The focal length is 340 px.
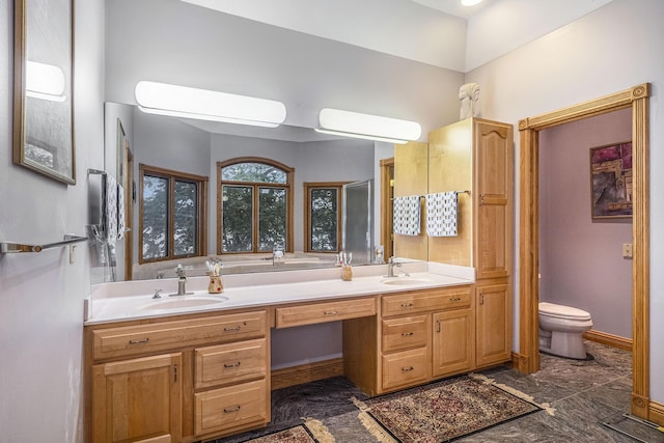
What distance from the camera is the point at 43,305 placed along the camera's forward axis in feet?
3.22

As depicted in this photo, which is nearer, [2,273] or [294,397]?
[2,273]

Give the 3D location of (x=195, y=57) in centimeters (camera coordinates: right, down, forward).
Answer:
(-91, -110, 229)

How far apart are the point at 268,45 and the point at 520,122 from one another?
83.0 inches

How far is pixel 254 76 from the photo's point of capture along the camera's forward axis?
2471mm

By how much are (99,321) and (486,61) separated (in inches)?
138

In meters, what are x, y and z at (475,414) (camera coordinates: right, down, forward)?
(0.91, 1.22, 2.17)

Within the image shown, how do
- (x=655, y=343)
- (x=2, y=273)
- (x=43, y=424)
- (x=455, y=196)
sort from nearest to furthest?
(x=2, y=273) < (x=43, y=424) < (x=655, y=343) < (x=455, y=196)

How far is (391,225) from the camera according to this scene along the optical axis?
306 cm

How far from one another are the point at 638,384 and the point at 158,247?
3129 mm

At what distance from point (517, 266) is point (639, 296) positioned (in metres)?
0.85

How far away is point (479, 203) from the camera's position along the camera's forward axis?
275 cm

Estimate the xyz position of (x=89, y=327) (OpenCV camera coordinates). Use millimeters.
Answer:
(-1128, 493, 1596)

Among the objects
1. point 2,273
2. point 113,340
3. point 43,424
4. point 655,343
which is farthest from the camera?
point 655,343

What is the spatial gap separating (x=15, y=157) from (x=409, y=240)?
276 cm

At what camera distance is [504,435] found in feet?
6.42

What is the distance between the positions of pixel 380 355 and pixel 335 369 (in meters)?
0.56

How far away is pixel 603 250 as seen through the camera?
3391mm

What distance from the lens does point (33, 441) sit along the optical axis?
0.85 meters

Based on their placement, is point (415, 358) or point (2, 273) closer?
point (2, 273)

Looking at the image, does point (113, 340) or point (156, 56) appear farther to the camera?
point (156, 56)

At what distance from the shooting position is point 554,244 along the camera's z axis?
3.83m

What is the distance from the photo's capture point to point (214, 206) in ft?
7.81
